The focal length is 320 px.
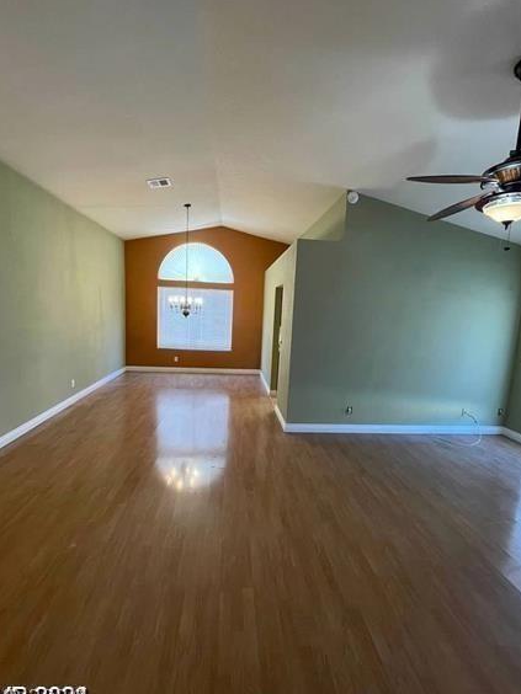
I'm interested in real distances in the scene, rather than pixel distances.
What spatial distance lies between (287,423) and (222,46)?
3.80 meters

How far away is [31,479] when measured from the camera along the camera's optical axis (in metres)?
2.90

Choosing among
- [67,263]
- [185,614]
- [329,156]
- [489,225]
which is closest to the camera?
[185,614]

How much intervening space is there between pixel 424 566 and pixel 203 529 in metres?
1.50

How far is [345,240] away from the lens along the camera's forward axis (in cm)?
412

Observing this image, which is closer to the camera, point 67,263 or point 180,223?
point 67,263

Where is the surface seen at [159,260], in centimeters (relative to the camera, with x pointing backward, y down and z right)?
(-739, -199, -232)

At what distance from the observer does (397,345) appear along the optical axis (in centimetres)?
438

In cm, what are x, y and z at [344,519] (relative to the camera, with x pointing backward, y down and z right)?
(-258, 136, 66)

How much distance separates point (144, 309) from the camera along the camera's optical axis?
746cm

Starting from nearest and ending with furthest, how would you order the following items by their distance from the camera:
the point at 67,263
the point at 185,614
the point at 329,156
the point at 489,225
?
1. the point at 185,614
2. the point at 329,156
3. the point at 489,225
4. the point at 67,263

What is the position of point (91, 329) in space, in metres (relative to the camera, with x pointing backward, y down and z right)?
(-5.68, -0.32, -2.98)

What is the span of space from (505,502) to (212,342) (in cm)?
595

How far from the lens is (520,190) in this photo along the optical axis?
1.89 m

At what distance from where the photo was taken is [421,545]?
234 cm

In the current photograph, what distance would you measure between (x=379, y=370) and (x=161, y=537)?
329 centimetres

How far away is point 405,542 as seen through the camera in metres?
2.37

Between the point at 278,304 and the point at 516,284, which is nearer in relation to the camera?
the point at 516,284

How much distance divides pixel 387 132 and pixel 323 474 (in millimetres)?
3191

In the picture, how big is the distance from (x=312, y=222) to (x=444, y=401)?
3584 mm

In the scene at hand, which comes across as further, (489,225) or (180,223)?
(180,223)

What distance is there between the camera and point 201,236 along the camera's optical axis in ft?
24.3

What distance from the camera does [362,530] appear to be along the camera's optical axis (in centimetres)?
246
